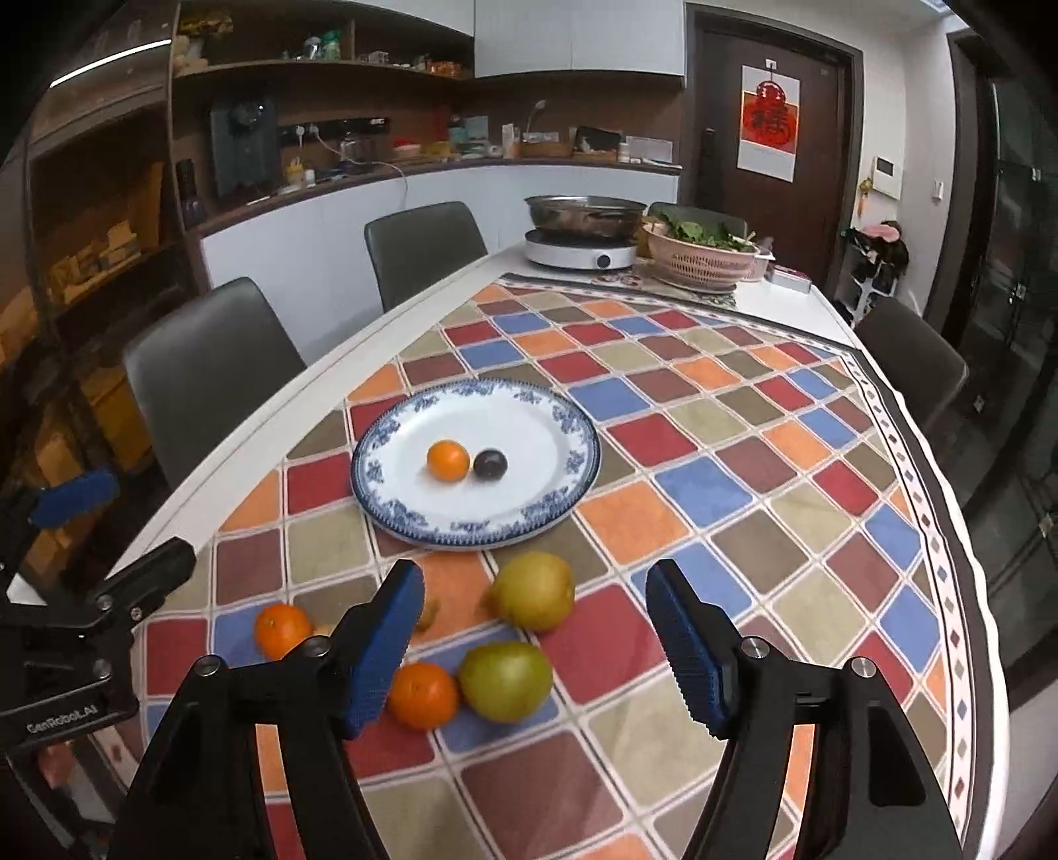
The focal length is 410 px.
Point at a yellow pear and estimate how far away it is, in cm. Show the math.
Pixel: (533, 591)
Opposite edges: (497, 572), (572, 608)
Apparent size = √((572 − 497)² + (608 − 572)²) = 83 px
Physical size ≈ 4.8 cm
Depth = focal length × physical size ÷ apparent size = 410 × 4.8 ÷ 83 = 23.7 cm
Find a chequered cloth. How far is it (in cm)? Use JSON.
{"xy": [760, 464], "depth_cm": 35.5}
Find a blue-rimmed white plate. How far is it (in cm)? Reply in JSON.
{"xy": [569, 424], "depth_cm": 38.1}
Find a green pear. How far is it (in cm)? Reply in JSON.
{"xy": [506, 680], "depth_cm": 17.9}
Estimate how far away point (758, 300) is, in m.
0.731
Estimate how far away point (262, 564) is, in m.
0.269
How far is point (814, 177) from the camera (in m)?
1.443
